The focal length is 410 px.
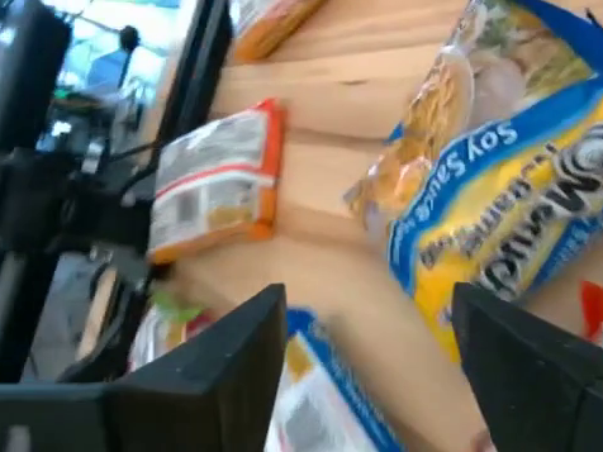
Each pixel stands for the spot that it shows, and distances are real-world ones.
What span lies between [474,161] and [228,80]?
1.083 feet

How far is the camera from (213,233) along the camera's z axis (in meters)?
0.328

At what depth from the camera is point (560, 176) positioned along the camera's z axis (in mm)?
133

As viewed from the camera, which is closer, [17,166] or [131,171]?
[17,166]

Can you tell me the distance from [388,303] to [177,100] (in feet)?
1.181

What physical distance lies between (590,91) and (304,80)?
0.226 meters

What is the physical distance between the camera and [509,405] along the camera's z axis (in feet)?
0.246

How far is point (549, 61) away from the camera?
148 mm

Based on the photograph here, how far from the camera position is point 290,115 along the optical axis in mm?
333

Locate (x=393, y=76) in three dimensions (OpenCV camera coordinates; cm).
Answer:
(5.9, -9.5, 25.6)

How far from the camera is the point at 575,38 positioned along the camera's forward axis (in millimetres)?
145

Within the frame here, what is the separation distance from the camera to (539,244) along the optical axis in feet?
0.466

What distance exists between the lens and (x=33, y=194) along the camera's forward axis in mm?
368

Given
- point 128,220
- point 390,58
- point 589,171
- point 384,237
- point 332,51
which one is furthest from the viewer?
point 128,220

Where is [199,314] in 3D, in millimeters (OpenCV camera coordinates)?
(-80, 71, 334)

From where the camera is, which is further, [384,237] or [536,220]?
[384,237]

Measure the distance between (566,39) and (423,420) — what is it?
17.6cm
